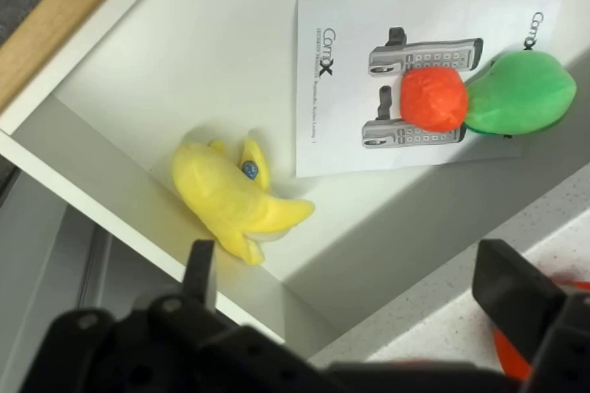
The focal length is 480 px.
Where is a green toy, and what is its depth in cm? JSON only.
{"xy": [523, 92], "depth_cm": 35.8}
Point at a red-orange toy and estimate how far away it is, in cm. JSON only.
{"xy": [432, 92], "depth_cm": 35.7}
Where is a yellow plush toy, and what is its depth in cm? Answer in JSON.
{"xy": [223, 188], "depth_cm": 37.3}
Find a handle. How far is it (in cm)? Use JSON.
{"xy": [19, 63], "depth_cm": 23.9}
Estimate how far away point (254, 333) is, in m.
0.097
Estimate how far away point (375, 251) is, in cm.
47.9
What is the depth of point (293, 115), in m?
0.397
